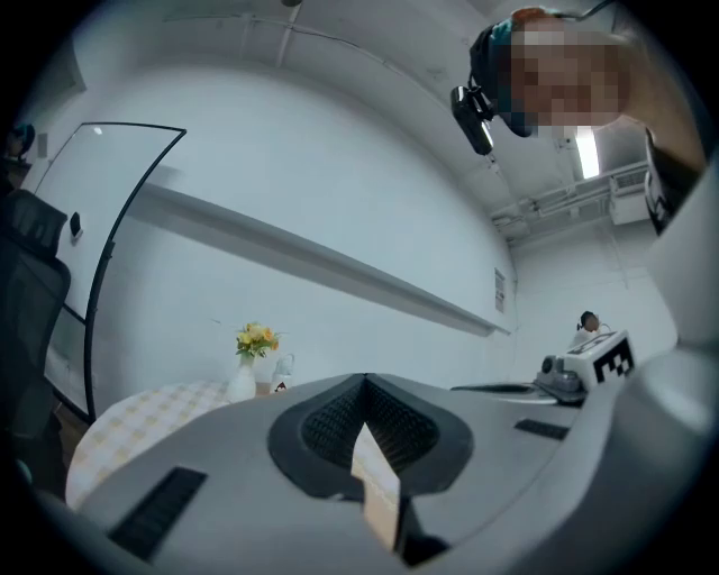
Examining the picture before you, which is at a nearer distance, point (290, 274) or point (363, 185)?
point (290, 274)

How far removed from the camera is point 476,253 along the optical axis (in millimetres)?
1420

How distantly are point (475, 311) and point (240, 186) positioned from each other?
5.795 ft

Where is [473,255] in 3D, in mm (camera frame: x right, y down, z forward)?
(1046, -295, 1376)

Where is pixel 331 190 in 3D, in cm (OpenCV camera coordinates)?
(-14.4, -50.0, 79.3)

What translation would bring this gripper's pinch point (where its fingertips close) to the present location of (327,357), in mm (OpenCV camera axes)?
(-170, 297, 685)

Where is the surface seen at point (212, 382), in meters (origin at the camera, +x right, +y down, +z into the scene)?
(-0.584, 0.379, 0.491)

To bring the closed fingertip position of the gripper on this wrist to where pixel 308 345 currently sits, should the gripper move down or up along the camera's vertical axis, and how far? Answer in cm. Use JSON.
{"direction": "down", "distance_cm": 22.5}

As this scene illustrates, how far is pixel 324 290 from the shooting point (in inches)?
33.05

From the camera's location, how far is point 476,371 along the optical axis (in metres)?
1.39

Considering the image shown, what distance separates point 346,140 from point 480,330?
1980 mm

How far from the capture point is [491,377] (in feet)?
5.05

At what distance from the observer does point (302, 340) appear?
0.76 m

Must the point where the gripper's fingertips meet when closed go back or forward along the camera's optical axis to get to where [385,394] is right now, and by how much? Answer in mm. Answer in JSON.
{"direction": "back", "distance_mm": 31}

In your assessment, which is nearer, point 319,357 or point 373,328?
point 319,357

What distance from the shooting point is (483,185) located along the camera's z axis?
1442 mm

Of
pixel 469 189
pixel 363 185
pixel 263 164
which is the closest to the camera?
pixel 263 164

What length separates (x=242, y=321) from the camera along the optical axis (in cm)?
65.4

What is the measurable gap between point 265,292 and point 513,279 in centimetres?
299.6

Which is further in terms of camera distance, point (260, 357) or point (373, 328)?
point (373, 328)

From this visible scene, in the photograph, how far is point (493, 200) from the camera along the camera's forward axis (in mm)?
1552

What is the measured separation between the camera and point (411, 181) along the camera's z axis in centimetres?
110.3

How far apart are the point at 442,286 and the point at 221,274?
1.25 m

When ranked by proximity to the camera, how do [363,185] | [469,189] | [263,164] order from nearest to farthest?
1. [263,164]
2. [363,185]
3. [469,189]

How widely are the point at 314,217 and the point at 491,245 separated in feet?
6.51

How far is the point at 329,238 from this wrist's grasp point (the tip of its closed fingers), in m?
0.72

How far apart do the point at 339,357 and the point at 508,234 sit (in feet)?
8.85
